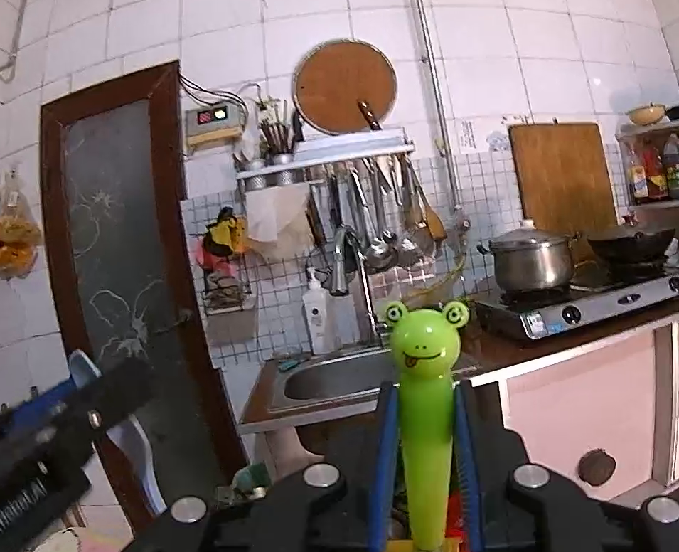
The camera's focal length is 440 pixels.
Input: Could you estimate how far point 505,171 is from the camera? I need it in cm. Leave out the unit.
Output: 152
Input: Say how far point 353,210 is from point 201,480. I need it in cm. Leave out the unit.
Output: 119
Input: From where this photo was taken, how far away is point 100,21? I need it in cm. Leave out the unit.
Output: 141
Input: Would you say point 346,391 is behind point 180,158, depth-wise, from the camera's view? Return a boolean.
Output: false
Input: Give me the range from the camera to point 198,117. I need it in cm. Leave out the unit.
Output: 142
